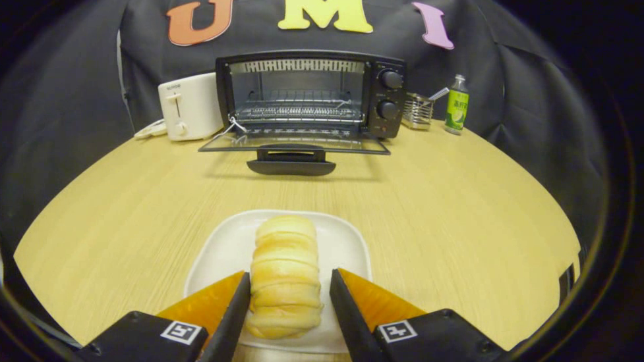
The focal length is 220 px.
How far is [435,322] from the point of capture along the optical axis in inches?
2.48

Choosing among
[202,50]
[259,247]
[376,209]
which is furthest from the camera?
[202,50]

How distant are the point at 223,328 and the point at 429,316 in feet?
0.306

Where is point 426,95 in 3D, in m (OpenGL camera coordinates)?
(0.437, 0.404, -0.742)

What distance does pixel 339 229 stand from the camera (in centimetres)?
18.9

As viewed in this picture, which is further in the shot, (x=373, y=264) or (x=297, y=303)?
(x=373, y=264)

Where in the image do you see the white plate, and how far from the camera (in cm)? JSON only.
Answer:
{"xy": [349, 241], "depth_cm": 17.9}

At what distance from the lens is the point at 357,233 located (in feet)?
0.586

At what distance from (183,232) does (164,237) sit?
0.022 m

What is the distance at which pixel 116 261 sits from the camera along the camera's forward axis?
0.122m

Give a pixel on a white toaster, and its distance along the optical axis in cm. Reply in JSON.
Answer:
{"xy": [190, 106], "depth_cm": 33.9}

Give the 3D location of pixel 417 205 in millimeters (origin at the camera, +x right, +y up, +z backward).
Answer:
(112, -30, -232)

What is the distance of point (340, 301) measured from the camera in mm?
108

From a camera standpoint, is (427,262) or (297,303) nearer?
(297,303)

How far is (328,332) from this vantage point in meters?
0.107

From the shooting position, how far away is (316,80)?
510mm

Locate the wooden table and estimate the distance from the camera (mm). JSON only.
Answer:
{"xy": [128, 215], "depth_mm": 181}

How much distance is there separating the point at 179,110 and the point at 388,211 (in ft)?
1.371

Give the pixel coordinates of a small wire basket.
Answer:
(417, 114)

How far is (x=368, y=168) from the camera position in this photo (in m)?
0.301

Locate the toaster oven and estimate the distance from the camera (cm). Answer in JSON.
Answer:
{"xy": [314, 93], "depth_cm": 53.0}

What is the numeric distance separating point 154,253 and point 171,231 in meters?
0.034

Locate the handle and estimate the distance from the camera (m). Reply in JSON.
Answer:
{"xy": [291, 165], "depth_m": 0.260}
